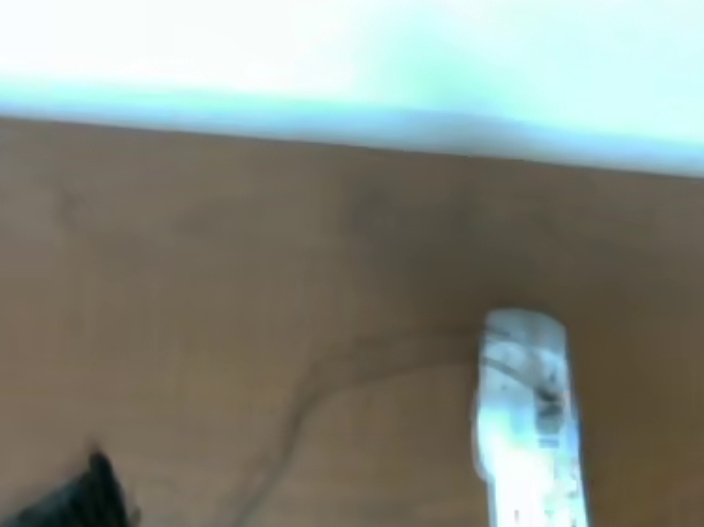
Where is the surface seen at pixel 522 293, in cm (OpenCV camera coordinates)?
(14.6, 2.6, 50.9)

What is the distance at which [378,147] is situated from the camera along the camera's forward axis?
0.578m

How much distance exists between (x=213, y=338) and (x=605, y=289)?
330 mm

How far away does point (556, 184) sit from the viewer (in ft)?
1.866

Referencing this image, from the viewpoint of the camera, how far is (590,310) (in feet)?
1.652

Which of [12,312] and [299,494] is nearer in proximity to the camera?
[299,494]

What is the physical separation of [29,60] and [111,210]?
0.145 meters

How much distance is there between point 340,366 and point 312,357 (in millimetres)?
23

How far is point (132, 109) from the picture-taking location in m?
0.577

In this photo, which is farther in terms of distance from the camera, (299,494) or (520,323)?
(520,323)

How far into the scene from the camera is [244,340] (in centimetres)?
47.7

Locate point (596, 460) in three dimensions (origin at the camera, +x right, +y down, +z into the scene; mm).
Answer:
(184, 149, 441)

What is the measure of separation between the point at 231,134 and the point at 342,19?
160 millimetres

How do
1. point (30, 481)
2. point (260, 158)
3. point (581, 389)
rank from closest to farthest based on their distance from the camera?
point (30, 481), point (581, 389), point (260, 158)

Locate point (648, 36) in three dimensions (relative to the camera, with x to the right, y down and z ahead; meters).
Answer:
(0.234, -0.180, 0.463)

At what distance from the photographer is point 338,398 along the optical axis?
0.459 meters

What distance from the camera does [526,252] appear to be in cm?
53.0

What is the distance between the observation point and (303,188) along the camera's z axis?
1.806 ft

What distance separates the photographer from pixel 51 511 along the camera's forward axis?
80 millimetres

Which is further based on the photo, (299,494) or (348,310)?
(348,310)

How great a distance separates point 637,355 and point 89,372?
1.403ft

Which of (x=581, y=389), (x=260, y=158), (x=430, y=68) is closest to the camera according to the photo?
(x=581, y=389)

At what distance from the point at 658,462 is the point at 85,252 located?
0.478 meters
